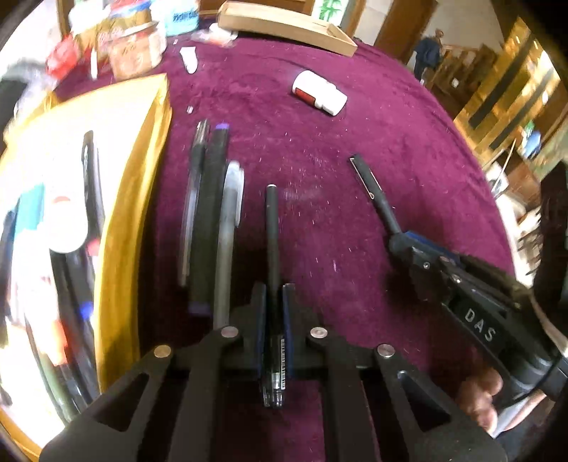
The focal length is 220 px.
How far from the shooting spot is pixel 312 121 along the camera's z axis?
0.674ft

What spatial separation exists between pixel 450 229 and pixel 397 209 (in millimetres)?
83

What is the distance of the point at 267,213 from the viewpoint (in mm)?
144

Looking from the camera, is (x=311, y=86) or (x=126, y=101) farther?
(x=311, y=86)

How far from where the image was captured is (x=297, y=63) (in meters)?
0.278

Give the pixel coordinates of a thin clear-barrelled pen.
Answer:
(193, 198)

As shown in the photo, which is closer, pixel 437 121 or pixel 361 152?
pixel 361 152

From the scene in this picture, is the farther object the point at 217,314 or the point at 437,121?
the point at 437,121

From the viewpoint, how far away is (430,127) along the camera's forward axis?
275mm

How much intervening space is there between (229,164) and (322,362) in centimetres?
14.5

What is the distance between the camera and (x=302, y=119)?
20.4cm

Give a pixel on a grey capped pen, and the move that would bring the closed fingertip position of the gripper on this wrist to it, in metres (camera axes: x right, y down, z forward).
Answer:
[227,231], offset (-0.029, -0.036, 0.004)

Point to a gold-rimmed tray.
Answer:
(141, 185)

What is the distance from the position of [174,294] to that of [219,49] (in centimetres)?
39.0

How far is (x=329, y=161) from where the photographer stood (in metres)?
0.183

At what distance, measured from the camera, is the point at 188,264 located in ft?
0.409

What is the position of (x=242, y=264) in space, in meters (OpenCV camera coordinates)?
(-0.019, 0.019, 0.134)

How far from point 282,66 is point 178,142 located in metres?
0.223

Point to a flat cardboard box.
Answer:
(284, 26)

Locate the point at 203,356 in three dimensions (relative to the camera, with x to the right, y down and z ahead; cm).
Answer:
(-2.4, 4.2, 6.4)

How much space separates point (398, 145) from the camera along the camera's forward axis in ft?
0.723

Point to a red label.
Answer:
(306, 96)

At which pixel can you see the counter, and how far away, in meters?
[390,149], 0.212 meters
